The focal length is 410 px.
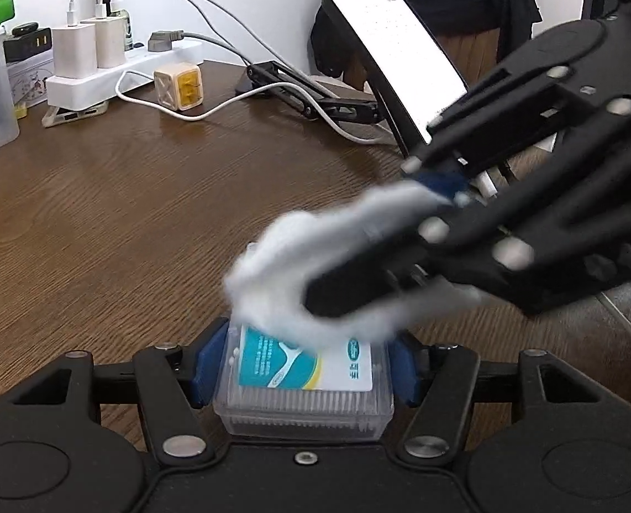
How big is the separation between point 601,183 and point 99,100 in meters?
0.456

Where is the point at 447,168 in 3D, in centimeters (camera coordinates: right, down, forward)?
(4.6, -3.0, 13.8)

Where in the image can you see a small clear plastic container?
[304, 386]

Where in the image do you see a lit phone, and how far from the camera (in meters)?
(401, 51), 0.260 meters

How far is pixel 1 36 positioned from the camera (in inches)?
11.06

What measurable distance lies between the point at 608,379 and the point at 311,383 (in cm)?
15.1

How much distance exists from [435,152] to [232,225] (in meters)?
0.141

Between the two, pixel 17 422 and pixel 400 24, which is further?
pixel 400 24

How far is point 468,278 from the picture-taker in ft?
0.337

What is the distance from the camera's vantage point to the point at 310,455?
6.3 cm

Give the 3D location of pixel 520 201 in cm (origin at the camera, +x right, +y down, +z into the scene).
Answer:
(5.2, -1.3, 9.5)

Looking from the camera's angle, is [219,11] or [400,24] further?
[219,11]

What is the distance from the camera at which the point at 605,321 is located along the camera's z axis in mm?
188

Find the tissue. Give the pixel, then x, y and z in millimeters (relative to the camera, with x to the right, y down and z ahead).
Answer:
[290,289], at (-8, 11, 140)

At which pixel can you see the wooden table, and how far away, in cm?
[86,217], 24.8 cm

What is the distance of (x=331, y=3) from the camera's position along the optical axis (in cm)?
24.8

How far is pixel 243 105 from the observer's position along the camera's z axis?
1.306 ft

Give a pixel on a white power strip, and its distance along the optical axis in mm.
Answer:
(112, 75), 386 mm

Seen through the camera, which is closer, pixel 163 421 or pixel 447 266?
pixel 163 421

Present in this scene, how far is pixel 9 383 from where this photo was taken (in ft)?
0.484

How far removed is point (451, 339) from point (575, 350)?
68 millimetres

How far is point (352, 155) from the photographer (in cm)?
31.9
